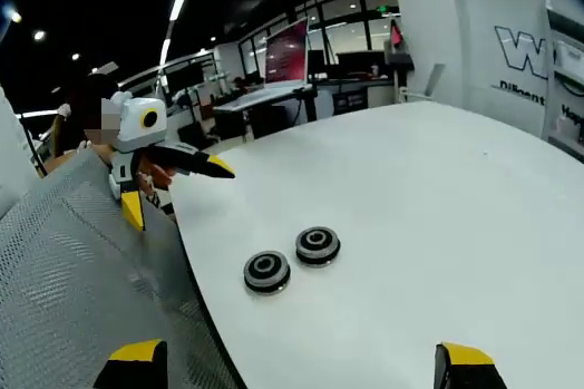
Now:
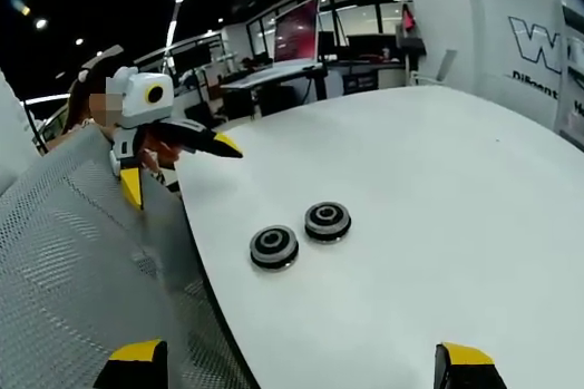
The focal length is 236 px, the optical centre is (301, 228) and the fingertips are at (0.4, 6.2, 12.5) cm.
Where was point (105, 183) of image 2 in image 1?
[103, 206]
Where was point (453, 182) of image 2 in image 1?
[441, 200]
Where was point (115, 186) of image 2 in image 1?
[114, 209]
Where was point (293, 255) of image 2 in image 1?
[285, 279]
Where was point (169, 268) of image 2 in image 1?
[167, 290]
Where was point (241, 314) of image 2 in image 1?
[236, 334]
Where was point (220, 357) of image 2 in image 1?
[217, 376]
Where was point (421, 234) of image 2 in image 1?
[410, 254]
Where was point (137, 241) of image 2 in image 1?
[135, 264]
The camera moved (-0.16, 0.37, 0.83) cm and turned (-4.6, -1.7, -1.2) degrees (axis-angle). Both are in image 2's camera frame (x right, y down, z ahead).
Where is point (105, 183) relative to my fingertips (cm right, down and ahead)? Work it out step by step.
Same point in image 1: (103, 206)
Lens distortion: too large to triangulate
Depth ≈ 18.6 cm
Right of the camera ≈ -21.2 cm
Down from the camera ≈ -4.9 cm
Offset = (right, down, depth) - fingertips = (-21.2, -4.9, 18.6) - (0.4, 6.2, 12.5) = (-21.6, -11.1, 6.1) cm
If I closed now, would that point be between the fingertips? no
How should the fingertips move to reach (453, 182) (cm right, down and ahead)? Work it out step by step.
Same point in image 1: (441, 200)
Lens distortion: too large to triangulate
Depth ≈ 25.4 cm
Right of the camera ≈ 19.4 cm
Down from the camera ≈ -5.9 cm
Offset = (right, down, depth) - fingertips = (19.4, -5.9, 25.4) - (0.4, 6.2, 12.5) = (19.0, -12.1, 12.9) cm
If I closed now, would that point be between the fingertips? no
